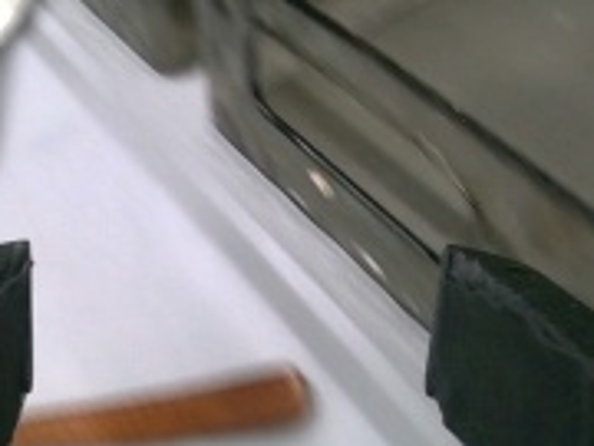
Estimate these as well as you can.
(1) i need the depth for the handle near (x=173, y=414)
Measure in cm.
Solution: 18.5 cm
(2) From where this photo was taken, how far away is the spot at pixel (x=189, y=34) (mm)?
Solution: 268 mm
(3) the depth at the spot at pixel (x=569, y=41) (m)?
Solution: 0.283 m
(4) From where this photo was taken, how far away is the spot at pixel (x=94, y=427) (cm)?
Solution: 18.1 cm
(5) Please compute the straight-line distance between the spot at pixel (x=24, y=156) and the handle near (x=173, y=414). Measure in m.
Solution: 0.121 m
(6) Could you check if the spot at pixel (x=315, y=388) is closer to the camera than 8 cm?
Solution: no
